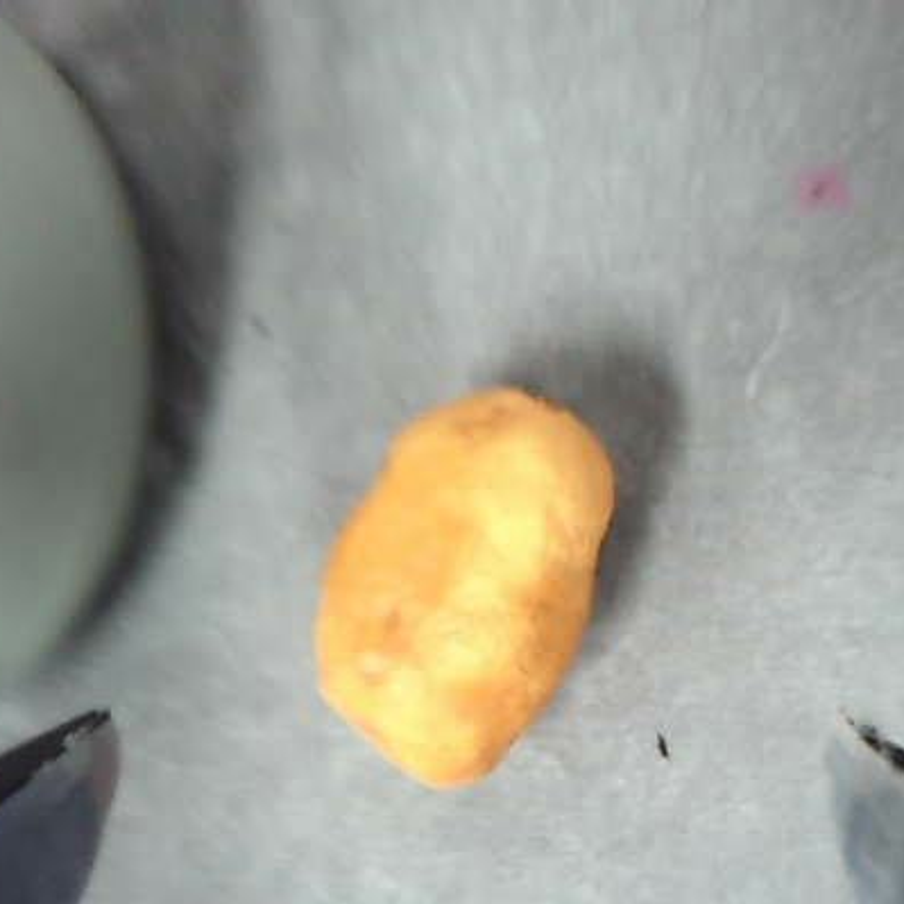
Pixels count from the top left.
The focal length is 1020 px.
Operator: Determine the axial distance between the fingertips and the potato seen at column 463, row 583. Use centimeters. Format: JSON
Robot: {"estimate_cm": 8}
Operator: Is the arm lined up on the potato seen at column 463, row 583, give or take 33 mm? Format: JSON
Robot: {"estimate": true}
